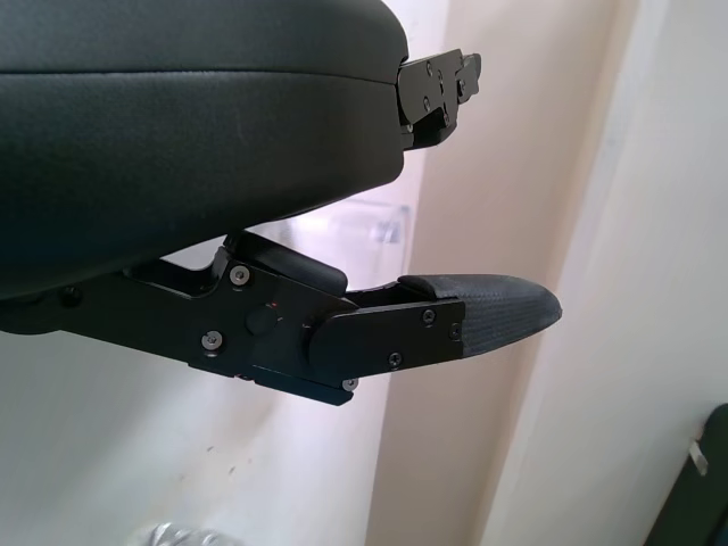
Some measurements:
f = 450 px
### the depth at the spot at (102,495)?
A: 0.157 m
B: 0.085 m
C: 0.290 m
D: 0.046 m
A

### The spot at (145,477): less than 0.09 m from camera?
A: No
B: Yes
A

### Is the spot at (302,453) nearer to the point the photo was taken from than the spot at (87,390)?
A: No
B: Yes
A

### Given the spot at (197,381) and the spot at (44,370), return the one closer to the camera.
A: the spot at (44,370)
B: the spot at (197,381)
A

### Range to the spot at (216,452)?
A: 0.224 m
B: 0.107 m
A

